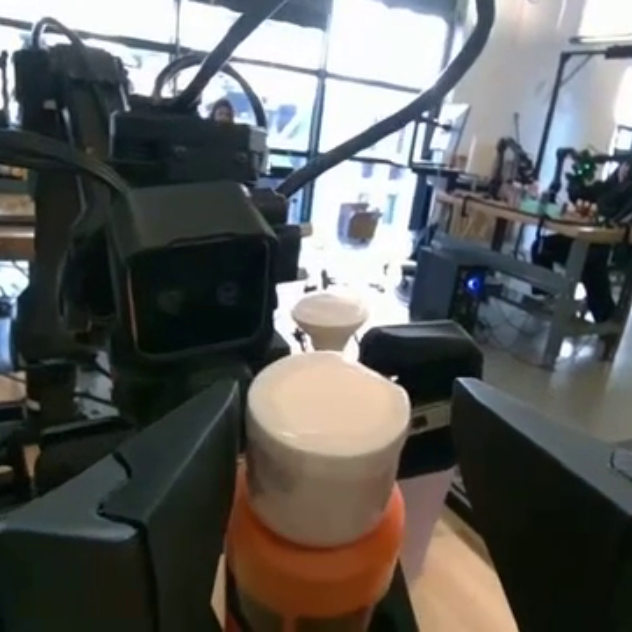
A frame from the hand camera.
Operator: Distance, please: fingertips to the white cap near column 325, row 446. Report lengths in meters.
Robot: The fingertips are 0.026 metres from the white cap near column 325, row 446.
